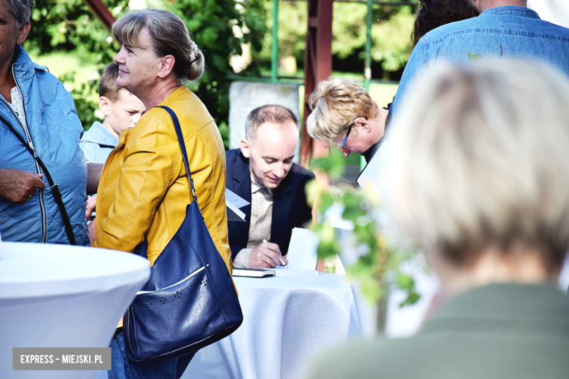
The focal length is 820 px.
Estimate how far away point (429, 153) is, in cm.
108.6
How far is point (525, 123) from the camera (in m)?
1.075
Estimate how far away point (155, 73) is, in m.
2.021
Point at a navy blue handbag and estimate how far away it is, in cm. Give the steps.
Position in the image: (182, 292)
Edge pixels: (171, 358), (173, 111)
Apparent size = sqrt((173 - 171)^2 + (358 - 111)^2) = 247 px
Actual size: about 55.3 cm
Depth = focal length * actual size / apparent size = 820 * 55.3 / 247 = 183.6 cm
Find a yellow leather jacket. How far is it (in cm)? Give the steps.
Position in the image: (163, 179)
Edge pixels: (124, 251), (203, 105)
Apparent size = sqrt((203 - 124)^2 + (251 - 105)^2) = 166 px
Actual size: about 38.0 cm
Depth = focal length * actual size / apparent size = 820 * 38.0 / 166 = 187.7 cm
